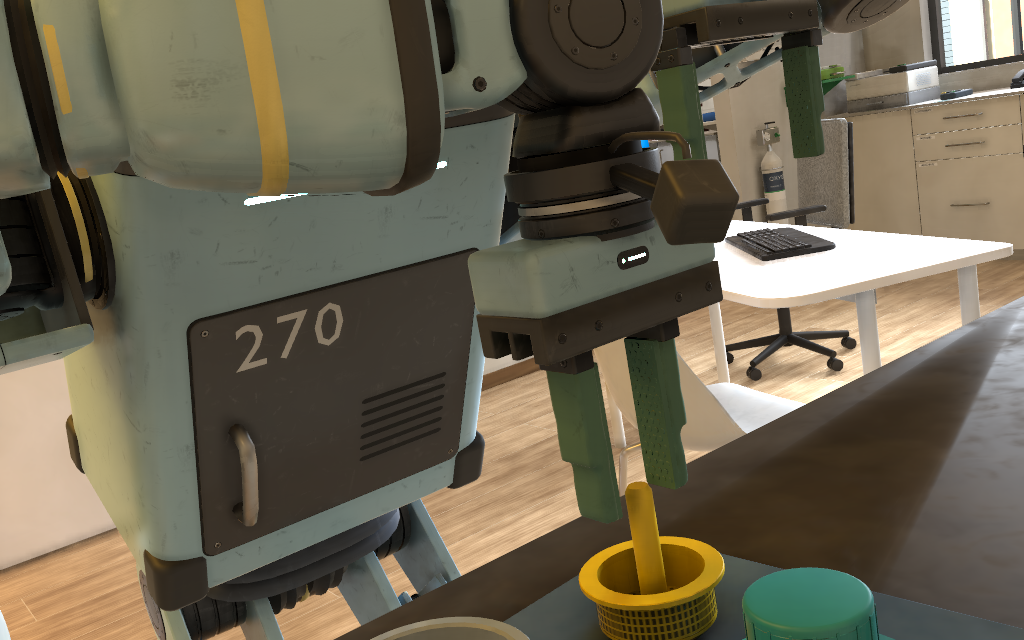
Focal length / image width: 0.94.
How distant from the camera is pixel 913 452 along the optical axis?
2.093ft

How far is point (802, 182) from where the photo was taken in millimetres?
4116

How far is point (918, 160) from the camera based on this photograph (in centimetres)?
545.7

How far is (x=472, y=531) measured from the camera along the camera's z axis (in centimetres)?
291.3

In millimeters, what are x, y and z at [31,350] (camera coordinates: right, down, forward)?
(-313, 20, 628)

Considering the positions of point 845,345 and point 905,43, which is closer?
point 845,345

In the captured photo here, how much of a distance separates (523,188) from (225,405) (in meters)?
0.42

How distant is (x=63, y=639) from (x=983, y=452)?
269.2 cm

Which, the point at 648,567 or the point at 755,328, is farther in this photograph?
the point at 755,328

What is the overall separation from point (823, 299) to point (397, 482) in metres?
1.32

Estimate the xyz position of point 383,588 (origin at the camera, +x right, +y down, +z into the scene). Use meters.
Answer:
(-0.135, 0.282, 1.015)

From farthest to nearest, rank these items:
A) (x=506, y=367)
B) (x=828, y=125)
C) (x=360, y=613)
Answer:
(x=506, y=367)
(x=828, y=125)
(x=360, y=613)

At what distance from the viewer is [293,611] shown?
2596 mm

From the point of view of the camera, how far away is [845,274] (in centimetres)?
211.5

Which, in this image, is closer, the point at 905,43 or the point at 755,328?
the point at 755,328

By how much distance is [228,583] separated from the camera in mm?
914

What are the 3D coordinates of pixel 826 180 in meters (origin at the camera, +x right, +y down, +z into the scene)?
(1.270, -0.563, 3.896)

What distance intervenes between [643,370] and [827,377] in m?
3.53

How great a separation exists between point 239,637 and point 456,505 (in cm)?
85.7

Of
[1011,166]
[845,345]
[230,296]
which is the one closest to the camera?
[230,296]

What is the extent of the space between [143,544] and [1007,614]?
0.66m

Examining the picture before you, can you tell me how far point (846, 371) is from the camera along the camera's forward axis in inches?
150.36

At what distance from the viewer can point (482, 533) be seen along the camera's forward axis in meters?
2.88
